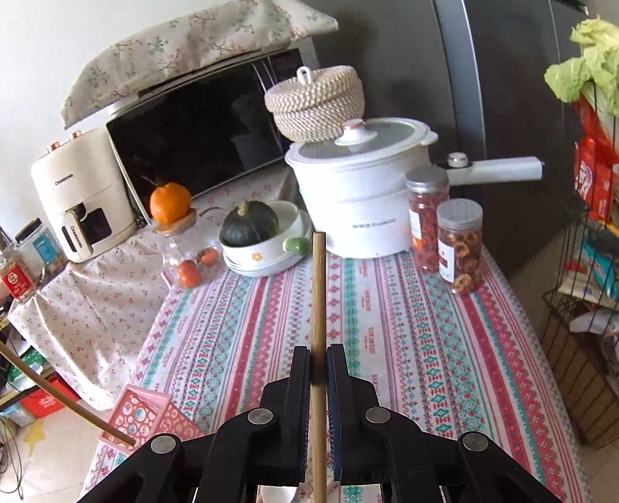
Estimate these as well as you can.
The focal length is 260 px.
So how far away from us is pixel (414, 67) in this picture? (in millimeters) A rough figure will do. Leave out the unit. 564
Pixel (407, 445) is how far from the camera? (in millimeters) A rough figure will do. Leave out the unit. 62
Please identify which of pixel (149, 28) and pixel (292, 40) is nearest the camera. pixel (149, 28)
